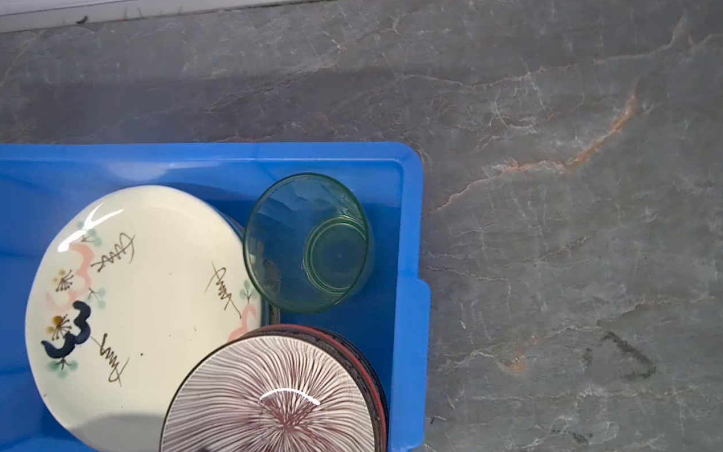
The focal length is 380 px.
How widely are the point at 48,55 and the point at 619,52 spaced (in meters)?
0.558

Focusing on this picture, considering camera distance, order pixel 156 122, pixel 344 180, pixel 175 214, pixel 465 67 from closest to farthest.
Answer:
1. pixel 344 180
2. pixel 175 214
3. pixel 465 67
4. pixel 156 122

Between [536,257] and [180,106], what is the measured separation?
13.97 inches

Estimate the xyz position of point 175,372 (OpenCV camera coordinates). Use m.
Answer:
(-0.150, 0.111, 0.302)

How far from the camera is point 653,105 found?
30.9cm

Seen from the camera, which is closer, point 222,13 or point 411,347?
point 411,347

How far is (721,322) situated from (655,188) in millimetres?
102

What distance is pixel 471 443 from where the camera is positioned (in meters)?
0.288

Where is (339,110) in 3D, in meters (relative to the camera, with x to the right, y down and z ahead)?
(-0.020, -0.096, 0.356)

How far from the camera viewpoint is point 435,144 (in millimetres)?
334

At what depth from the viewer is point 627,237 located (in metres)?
0.295

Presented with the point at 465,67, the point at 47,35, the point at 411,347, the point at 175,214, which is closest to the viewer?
the point at 411,347

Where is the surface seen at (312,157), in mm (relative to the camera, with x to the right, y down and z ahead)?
(-31, -39, 245)

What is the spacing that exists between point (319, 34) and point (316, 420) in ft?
1.029

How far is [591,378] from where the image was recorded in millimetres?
282

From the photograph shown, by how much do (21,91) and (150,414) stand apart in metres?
0.365

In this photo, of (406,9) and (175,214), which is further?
(406,9)

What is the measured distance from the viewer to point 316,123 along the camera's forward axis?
14.09 inches

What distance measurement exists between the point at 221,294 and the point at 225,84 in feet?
0.639

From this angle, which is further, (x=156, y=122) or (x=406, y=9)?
(x=156, y=122)

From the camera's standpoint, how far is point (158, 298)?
316mm

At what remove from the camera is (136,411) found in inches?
11.77

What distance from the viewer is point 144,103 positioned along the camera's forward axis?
0.396 meters
